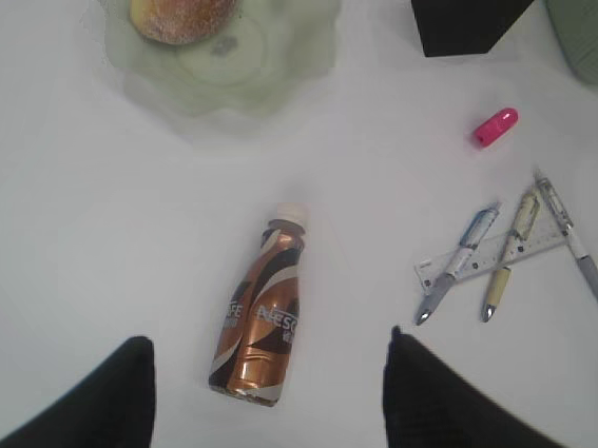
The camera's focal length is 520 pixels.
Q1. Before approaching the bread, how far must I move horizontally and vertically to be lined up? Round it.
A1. Left by 9 centimeters, up by 8 centimeters.

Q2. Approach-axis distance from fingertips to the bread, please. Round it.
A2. Approximately 40 centimeters.

